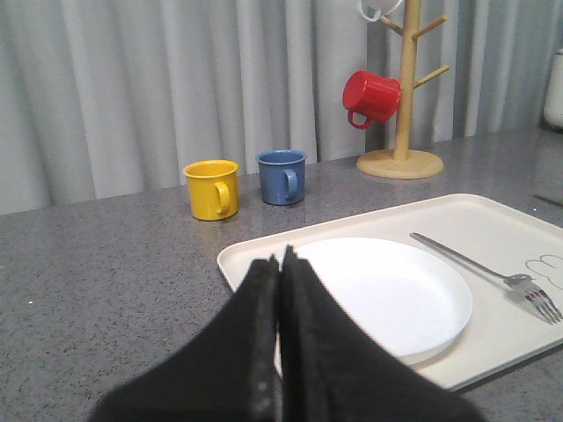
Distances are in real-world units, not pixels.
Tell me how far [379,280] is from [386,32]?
0.56 metres

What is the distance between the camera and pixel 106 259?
0.51 meters

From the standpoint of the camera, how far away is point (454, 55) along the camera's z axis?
0.88m

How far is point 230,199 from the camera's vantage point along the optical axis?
1.974ft

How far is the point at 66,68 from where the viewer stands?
649mm

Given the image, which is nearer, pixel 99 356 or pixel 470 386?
pixel 470 386

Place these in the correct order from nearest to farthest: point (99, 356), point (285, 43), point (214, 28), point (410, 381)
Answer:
1. point (410, 381)
2. point (99, 356)
3. point (214, 28)
4. point (285, 43)

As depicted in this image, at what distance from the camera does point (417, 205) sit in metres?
0.59

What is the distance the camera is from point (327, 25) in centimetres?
77.7

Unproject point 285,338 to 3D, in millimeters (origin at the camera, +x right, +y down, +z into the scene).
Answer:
(1, 35, 102)

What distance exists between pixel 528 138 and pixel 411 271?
0.66 meters

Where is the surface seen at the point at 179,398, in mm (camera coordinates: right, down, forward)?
(-14, 27, 57)

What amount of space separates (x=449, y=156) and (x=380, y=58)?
0.763ft

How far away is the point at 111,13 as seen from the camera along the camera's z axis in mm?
644

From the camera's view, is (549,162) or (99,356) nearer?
(99,356)

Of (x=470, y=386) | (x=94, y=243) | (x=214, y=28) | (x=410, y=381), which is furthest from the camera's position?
(x=214, y=28)

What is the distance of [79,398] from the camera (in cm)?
31.6

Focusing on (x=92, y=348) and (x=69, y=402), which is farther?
(x=92, y=348)

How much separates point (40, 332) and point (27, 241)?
0.23 meters

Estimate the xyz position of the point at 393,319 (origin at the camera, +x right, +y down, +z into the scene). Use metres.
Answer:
(0.097, 0.112, 0.377)

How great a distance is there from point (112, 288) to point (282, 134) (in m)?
0.46

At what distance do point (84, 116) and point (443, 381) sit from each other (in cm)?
60.0

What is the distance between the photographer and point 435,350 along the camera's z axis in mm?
327
